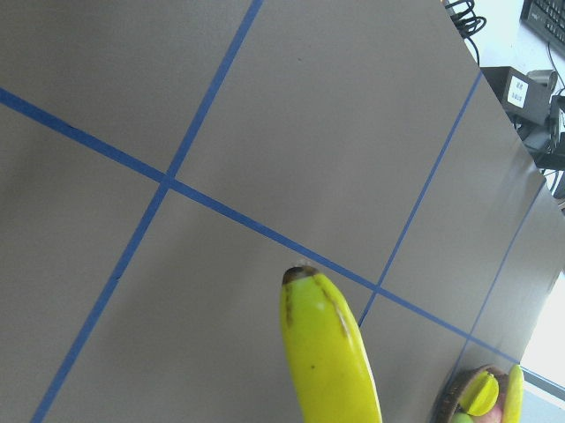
From the viewpoint of this photo, the surface at (126, 119) is 0.358 m away.
The 3D distance between the surface at (63, 166) and the surface at (239, 315) comes to 0.255 m.
Going straight from the surface at (440, 27) to the surface at (523, 77) covers 0.388 m.
The camera sees the surface at (396, 115) at a depth of 0.573 m.
The range from the camera to the surface at (523, 77) is 0.855 m.
